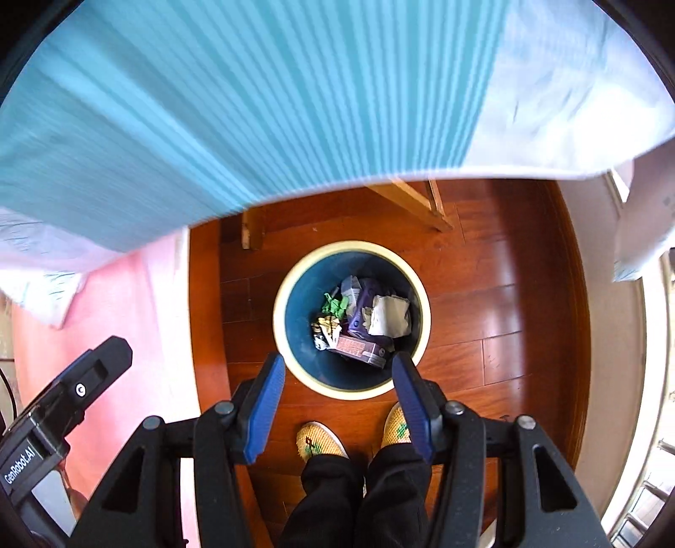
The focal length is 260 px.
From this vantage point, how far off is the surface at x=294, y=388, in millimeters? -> 631 mm
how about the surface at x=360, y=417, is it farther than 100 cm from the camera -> no
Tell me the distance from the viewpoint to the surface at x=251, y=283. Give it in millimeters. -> 673 mm
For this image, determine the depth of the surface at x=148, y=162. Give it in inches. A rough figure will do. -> 3 in
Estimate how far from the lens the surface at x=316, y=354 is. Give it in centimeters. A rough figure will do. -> 48 cm
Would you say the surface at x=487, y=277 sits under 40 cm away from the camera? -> no
